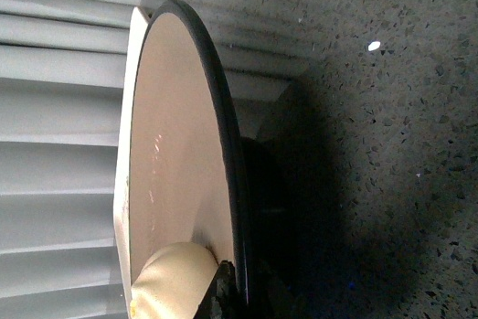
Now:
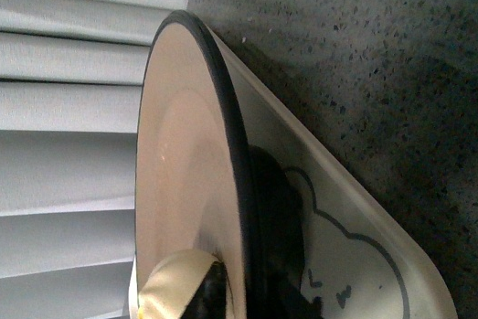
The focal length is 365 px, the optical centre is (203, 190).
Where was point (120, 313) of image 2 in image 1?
[111, 243]
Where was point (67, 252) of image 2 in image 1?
[68, 179]
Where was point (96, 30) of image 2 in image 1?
[85, 16]
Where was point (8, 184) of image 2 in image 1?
[30, 118]
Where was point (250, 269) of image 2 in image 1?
on the gripper
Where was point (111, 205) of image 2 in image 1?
[97, 140]
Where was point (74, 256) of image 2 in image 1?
[73, 182]
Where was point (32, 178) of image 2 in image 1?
[45, 115]
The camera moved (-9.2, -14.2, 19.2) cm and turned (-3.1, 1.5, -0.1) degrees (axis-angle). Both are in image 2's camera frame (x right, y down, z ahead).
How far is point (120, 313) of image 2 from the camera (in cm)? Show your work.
In image 1: (111, 243)
Lens distortion: small
With the camera's turn undone = (111, 243) rotated by (3.1, -1.5, 0.1) degrees = (101, 223)
Shift in y = 223 − 313 = -90 px
Pixels from centre = 223 − 190 = 33 px
Depth = (focal length × move down − pixels from centre × move ahead) / shift = (365 × (-14.2) − 33 × 19.2) / (-90) = (-5183 − 633.6) / (-90) = -5816.6 / (-90) = 64.6 cm
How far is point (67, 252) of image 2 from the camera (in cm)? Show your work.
In image 1: (68, 179)
Lens distortion: small
With the camera's turn undone = (68, 179) rotated by (3.1, -1.5, 0.1) degrees = (57, 159)
Shift in y = 159 − 252 = -93 px
Pixels from centre = 159 − 190 = -31 px
Depth = (focal length × move down − pixels from centre × move ahead) / shift = (365 × (-14.2) − (-31) × 19.2) / (-93) = (-5183 − (-595.2)) / (-93) = -4587.8 / (-93) = 49.3 cm
